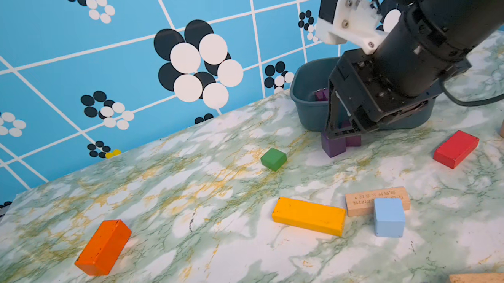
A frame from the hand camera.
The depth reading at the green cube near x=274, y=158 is 41.0 centimetres.
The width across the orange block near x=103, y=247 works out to 4.0 centimetres.
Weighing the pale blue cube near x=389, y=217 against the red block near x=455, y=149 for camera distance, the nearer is the pale blue cube.
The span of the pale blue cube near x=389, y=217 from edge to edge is 3.2 centimetres.
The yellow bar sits 32.1 centimetres from the camera.
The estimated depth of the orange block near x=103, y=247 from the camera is 32.4 centimetres.
